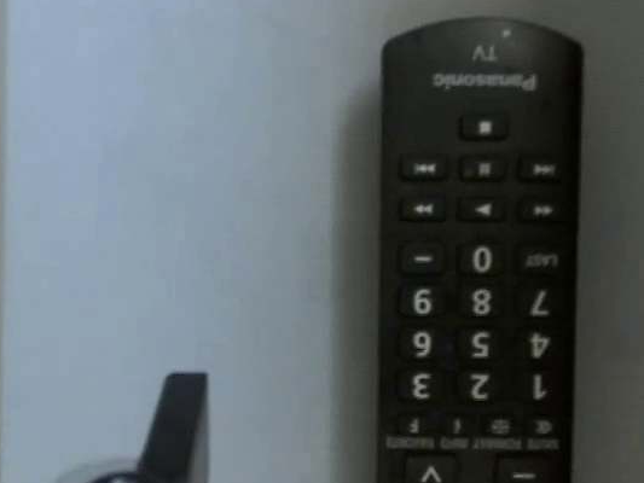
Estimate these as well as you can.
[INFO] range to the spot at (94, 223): 242 mm.
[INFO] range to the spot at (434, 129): 231 mm.
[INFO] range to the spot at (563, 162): 231 mm.
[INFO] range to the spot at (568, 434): 227 mm.
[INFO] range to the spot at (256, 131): 245 mm.
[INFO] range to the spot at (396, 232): 230 mm.
